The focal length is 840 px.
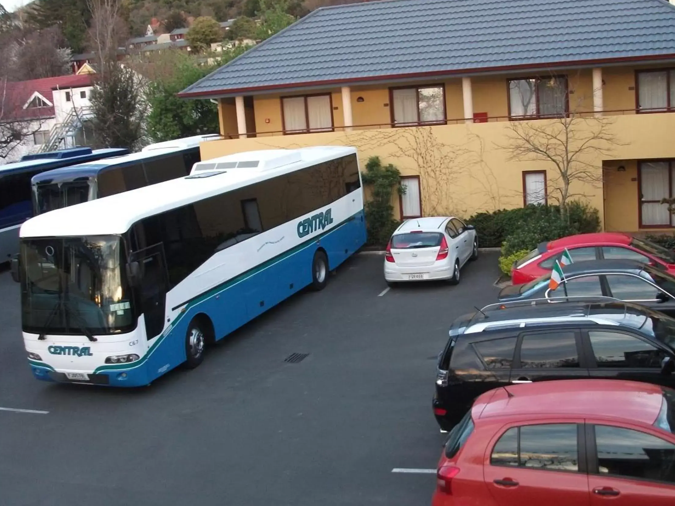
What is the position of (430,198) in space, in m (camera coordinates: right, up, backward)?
(2.86, 1.69, -25.86)

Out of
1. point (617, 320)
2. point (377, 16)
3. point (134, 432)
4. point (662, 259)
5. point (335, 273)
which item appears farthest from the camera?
point (377, 16)

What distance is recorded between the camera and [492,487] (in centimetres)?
727

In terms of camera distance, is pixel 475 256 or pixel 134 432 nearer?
pixel 134 432

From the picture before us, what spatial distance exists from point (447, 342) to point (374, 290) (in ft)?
33.1

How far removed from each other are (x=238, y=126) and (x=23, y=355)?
13147 mm

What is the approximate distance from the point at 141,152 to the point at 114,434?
17.6m

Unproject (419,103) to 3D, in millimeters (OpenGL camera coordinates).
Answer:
(2654, 4841, -27262)

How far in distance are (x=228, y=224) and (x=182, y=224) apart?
1656 millimetres

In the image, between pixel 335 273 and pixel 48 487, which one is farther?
pixel 335 273

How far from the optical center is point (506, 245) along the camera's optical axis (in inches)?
837

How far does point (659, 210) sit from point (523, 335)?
56.5 feet

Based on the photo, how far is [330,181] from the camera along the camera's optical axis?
73.1 feet

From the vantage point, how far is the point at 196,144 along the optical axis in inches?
1214

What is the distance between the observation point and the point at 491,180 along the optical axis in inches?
989

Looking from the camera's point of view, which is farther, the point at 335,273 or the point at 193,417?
the point at 335,273

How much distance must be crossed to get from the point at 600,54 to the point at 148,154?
14.5 metres

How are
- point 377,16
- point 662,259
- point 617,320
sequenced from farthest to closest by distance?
point 377,16
point 662,259
point 617,320

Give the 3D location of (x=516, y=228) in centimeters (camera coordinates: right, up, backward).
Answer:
(500, 69, -2341)

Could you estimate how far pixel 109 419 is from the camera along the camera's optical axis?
44.2ft

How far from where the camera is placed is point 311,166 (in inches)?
837

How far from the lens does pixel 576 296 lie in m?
13.5

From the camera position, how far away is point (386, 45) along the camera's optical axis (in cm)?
2780
